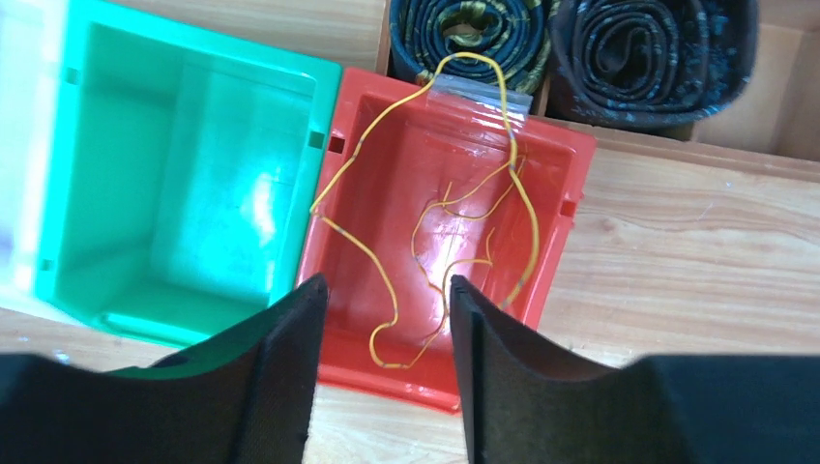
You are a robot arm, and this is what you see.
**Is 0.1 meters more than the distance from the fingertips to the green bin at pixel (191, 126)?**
no

